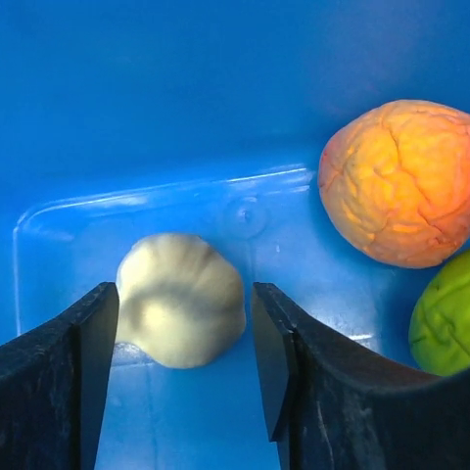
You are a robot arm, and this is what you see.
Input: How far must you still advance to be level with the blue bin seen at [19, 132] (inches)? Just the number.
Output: 2.1
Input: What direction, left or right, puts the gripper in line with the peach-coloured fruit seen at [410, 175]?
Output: right
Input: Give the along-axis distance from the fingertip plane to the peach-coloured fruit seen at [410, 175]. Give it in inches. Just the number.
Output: 1.0
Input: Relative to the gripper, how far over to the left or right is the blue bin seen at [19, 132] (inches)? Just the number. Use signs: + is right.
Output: -2.5
